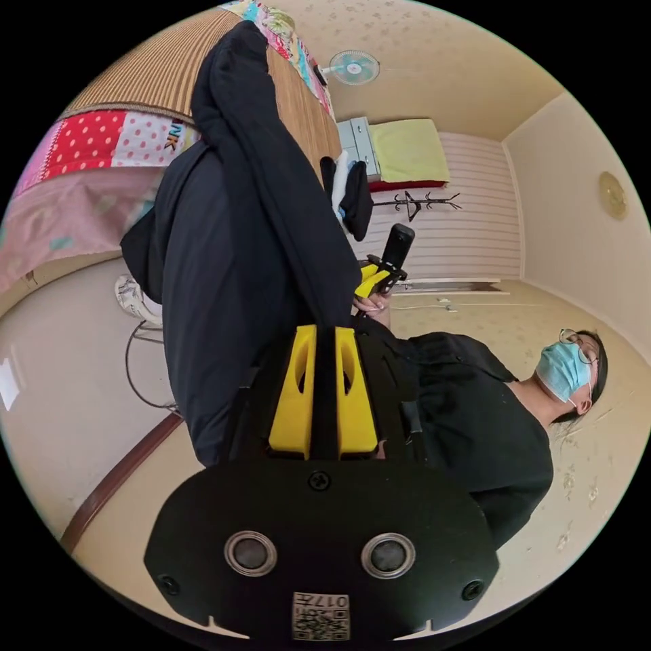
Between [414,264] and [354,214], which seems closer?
[354,214]

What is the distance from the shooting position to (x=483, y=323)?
1046 millimetres

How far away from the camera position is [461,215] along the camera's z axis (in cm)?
199.7

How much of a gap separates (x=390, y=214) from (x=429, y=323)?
1.923 meters

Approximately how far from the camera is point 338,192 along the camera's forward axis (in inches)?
29.43

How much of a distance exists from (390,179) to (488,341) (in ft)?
7.188

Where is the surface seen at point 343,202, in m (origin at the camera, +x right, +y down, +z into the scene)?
(0.067, -0.609, 0.767)

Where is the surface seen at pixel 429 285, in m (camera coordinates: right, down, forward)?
(1.126, -0.540, 1.930)

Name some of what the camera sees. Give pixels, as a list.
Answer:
- black long pants (230,272)

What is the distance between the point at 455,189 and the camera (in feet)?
6.060

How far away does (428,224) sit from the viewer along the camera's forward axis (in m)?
2.189

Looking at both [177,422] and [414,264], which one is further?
[414,264]

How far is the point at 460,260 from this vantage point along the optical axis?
2.268 meters

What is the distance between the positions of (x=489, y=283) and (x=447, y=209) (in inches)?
46.96

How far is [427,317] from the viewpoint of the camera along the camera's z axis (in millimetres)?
1286

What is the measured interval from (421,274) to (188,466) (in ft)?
10.050

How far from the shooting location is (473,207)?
1.884 metres

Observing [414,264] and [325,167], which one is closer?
[325,167]
